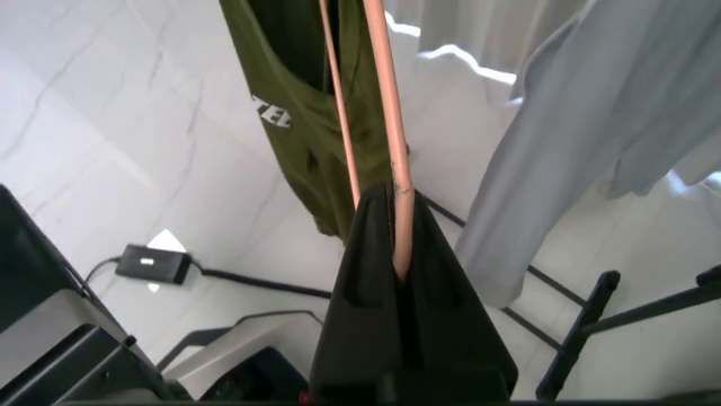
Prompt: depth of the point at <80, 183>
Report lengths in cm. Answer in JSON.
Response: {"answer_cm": 132.3}

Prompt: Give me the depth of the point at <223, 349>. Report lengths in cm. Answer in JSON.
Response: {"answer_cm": 77.5}

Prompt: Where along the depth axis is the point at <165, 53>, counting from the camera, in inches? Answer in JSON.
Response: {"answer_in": 65.3}

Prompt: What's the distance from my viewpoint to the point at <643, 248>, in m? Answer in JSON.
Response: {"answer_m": 1.042}

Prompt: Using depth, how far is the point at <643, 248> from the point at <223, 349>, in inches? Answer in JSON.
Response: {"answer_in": 45.7}

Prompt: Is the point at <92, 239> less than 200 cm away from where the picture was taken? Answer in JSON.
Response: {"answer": true}

